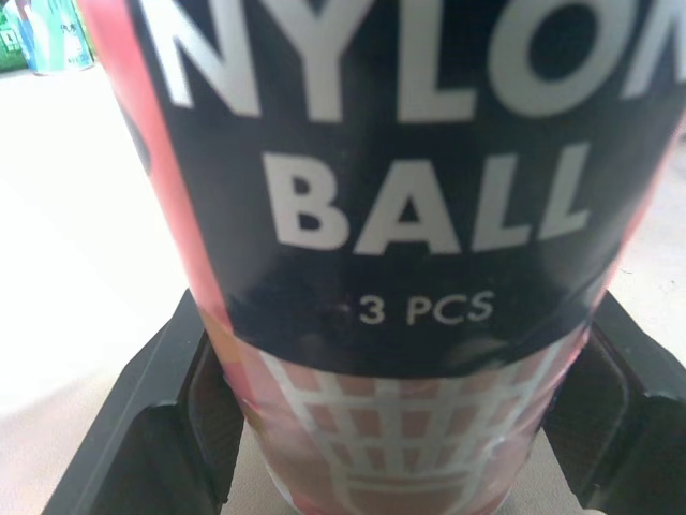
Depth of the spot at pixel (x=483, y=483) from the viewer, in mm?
about 66 mm
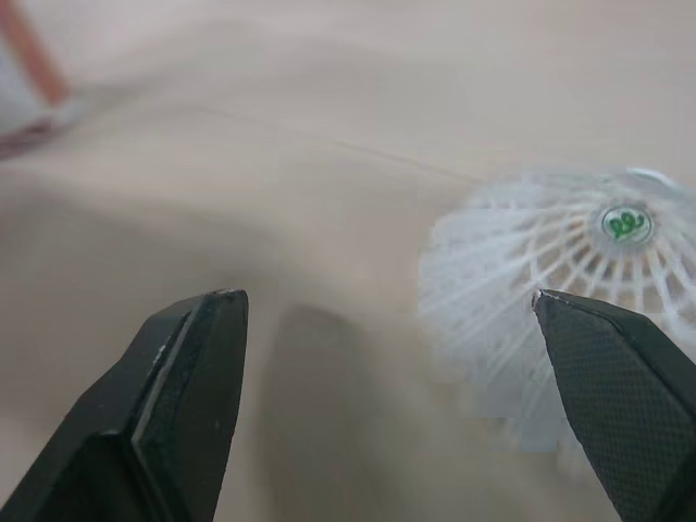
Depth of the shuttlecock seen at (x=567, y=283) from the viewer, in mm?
about 117 mm
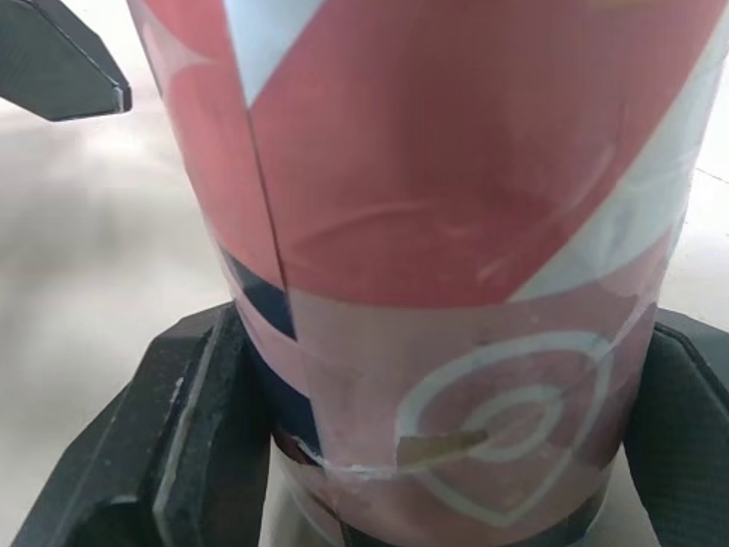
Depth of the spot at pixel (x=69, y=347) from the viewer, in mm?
about 127 mm
